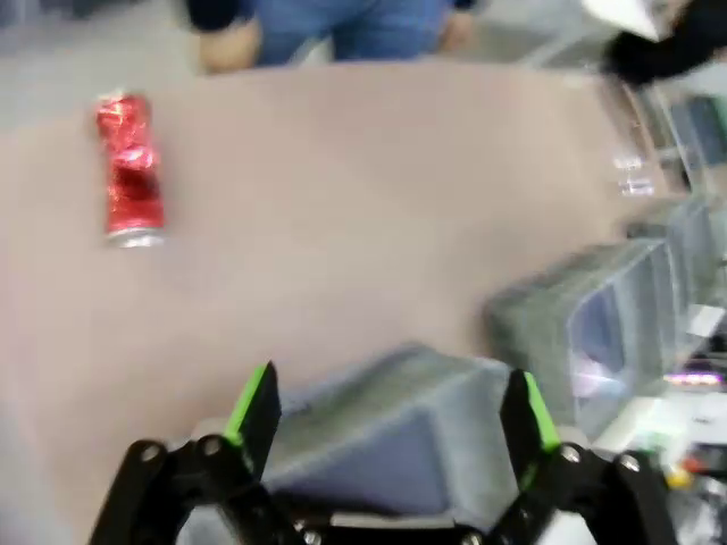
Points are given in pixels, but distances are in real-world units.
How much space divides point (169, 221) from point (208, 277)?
62 mm

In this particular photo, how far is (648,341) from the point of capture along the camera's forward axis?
50.6 cm

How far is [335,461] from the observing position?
14.19 inches

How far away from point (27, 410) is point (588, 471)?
0.395 meters

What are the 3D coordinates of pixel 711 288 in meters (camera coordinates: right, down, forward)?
(0.751, 0.022, 0.660)

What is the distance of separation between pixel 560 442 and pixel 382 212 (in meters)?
0.348

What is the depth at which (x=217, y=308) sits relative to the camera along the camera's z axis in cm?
34.4

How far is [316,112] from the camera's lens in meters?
0.413

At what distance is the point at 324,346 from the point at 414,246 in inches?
5.64

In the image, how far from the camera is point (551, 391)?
37.0 centimetres

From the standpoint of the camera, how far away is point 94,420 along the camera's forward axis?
285 mm

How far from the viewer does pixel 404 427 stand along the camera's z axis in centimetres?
39.0

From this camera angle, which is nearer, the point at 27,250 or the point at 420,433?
the point at 27,250

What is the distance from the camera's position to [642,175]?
2.254ft

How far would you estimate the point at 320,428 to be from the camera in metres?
0.289

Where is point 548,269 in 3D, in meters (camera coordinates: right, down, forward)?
(0.245, -0.012, 0.510)

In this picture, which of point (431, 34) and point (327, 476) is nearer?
point (327, 476)

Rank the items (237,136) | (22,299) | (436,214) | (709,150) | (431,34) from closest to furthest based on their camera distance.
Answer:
1. (22,299)
2. (237,136)
3. (436,214)
4. (431,34)
5. (709,150)

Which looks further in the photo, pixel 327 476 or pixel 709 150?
pixel 709 150

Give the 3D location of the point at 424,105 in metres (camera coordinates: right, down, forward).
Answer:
(0.075, -0.214, 0.475)

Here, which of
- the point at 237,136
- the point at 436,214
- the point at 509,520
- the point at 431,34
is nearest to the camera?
the point at 509,520

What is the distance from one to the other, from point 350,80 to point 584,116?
18.10 inches

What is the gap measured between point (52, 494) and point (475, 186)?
562 mm
